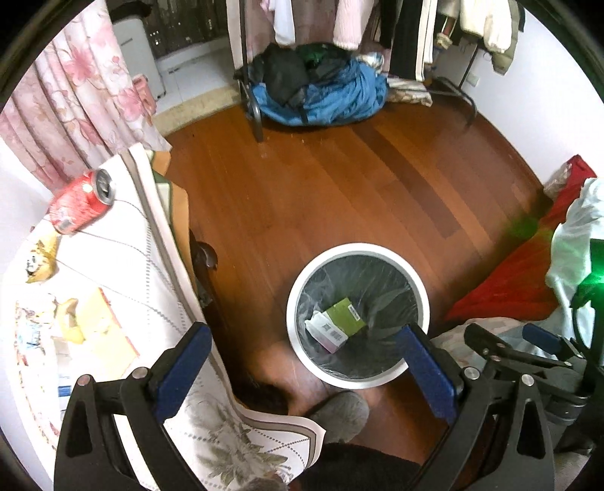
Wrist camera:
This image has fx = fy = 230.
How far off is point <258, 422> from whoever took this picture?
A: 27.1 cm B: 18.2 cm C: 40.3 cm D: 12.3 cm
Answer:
A
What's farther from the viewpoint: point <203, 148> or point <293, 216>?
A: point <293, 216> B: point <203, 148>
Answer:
B
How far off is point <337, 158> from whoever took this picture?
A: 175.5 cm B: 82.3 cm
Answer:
B
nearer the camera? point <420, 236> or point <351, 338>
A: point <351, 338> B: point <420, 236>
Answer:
A
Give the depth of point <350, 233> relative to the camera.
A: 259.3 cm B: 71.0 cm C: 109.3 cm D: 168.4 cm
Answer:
B
